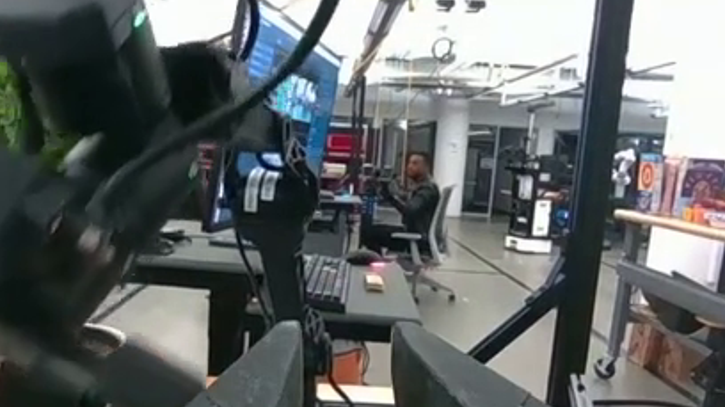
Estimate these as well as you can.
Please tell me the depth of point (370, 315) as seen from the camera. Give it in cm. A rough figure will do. 117 cm
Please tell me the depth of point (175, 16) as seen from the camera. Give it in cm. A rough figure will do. 488 cm
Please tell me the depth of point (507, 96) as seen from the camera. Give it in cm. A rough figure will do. 573 cm
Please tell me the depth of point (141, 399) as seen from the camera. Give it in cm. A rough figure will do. 20 cm
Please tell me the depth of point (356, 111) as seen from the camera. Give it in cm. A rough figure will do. 531 cm
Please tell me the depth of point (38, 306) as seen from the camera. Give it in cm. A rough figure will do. 19 cm
